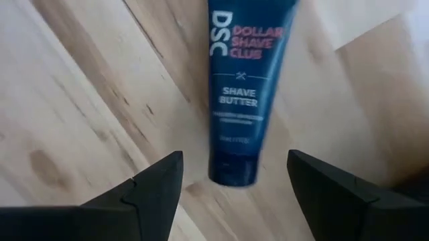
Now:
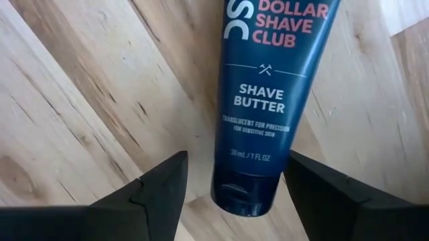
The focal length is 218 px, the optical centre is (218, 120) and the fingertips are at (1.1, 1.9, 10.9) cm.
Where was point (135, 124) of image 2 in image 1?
[143, 122]
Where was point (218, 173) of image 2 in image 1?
[214, 155]
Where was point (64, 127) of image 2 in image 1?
[87, 126]
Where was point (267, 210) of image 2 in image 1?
[252, 181]
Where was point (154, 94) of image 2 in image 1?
[159, 98]
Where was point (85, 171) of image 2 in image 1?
[102, 162]
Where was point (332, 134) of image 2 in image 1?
[299, 124]
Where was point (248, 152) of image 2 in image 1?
[233, 137]
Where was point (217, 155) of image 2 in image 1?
[211, 142]
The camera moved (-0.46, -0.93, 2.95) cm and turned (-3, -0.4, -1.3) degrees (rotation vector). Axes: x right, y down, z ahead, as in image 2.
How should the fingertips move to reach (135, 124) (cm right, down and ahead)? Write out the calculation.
Same point in image 1: (143, 122)
Lens distortion: small
Corrected for the turn = (143, 122) rotated by (3, 0.4, 1.3) degrees = (145, 109)
Shift in y = 109 - 124 = -15 px
Pixels from centre = 109 - 120 = -11 px
Depth = (focal length * move down - pixels from centre * move ahead) / shift = (218 * (-0.93) - (-11) * 2.95) / (-15) = (-202.74 - (-32.45)) / (-15) = -170.29 / (-15) = 11.4 cm
Right of the camera = (x - centre x) * depth / focal length = (135 - 218) * 11.4 / 218 = -4.3 cm
Down from the camera = (y - centre y) * depth / focal length = (124 - 120) * 11.4 / 218 = 0.2 cm
Offset = (right, down, depth) - fingertips = (-4.3, 0.2, 11.4) - (1.1, 1.9, 10.9) = (-5.4, -1.7, 0.5) cm
Between the fingers? no
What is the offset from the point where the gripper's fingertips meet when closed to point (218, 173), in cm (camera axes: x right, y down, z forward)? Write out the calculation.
Same point in image 1: (214, 155)
Lens distortion: small
Corrected for the turn = (214, 155) rotated by (3, 0.4, 1.3) degrees = (215, 143)
Shift in y = 143 - 173 = -30 px
Pixels from centre = 143 - 120 = 23 px
Depth = (focal length * move down - pixels from centre * move ahead) / shift = (218 * (-0.93) - 23 * 2.95) / (-30) = (-202.74 - 67.85) / (-30) = -270.59 / (-30) = 9.0 cm
Right of the camera = (x - centre x) * depth / focal length = (218 - 218) * 9.0 / 218 = 0.0 cm
Down from the camera = (y - centre y) * depth / focal length = (173 - 120) * 9.0 / 218 = 2.2 cm
Offset = (right, down, depth) - fingertips = (0.0, 2.2, 9.0) - (1.1, 1.9, 10.9) = (-1.1, 0.3, -1.9) cm
Between the fingers? yes
